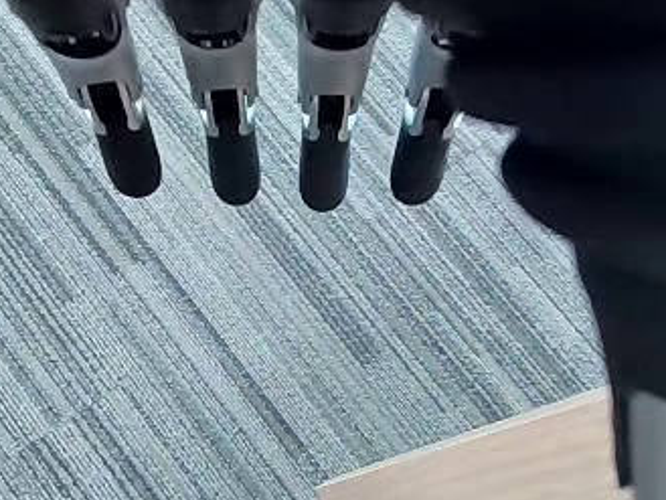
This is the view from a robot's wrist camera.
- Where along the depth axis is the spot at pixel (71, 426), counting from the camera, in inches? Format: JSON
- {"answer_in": 19}
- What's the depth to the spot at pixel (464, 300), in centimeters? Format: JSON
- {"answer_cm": 66}
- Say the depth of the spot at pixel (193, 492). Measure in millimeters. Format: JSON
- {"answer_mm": 495}
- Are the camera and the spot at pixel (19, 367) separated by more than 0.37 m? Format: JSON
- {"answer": true}
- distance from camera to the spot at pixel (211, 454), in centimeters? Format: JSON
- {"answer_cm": 51}
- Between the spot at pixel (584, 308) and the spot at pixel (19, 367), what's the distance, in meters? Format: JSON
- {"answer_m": 0.59}
